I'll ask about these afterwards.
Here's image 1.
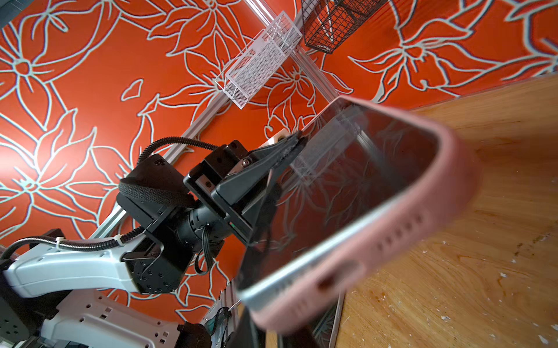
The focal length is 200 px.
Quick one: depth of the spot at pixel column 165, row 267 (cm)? Roughly 22.4 cm
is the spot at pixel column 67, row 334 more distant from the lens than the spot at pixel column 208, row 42 Nope
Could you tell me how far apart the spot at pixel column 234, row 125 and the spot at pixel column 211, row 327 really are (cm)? Roughly 58.3 cm
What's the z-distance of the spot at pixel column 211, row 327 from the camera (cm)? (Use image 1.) Roughly 55.1 cm
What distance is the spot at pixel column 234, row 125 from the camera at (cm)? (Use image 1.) Roughly 68.9 cm
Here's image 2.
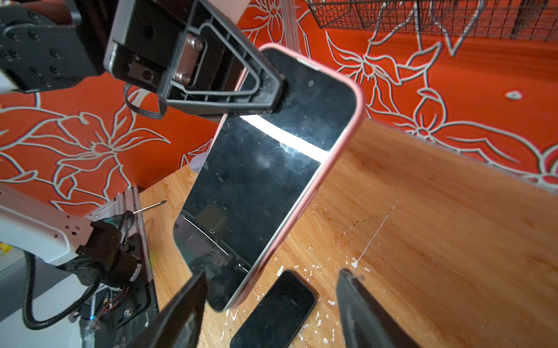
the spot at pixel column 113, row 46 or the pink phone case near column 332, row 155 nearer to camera The pink phone case near column 332, row 155
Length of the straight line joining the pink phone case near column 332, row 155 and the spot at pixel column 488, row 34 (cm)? Roughly 50.4 cm
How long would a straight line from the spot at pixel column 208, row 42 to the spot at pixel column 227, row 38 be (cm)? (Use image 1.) Roughly 6.5 cm
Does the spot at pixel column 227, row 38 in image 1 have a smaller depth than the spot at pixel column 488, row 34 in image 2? Nope
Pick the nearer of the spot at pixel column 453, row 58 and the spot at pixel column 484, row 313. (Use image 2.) The spot at pixel column 484, row 313
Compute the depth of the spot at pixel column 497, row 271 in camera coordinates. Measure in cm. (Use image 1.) Roughly 21.8 cm
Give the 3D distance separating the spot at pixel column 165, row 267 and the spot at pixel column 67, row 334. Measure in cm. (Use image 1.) Roughly 22.1 cm
